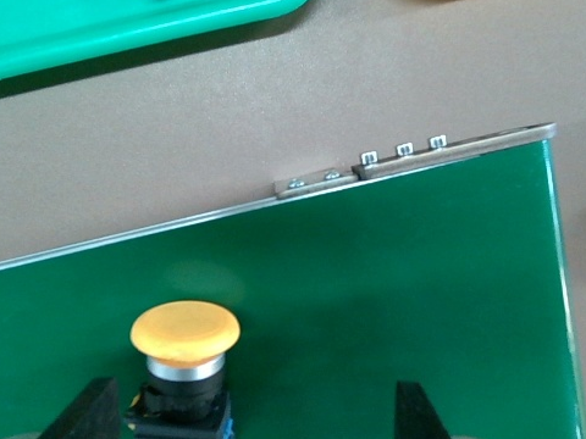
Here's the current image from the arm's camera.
The z-distance from the camera to pixel x=429, y=271 is 19.2 cm.
Measured from the camera, pixel x=548, y=398 is 20.5 cm away.
Straight-line distance, pixel x=71, y=89 to pixel x=487, y=70: 21.7 cm.
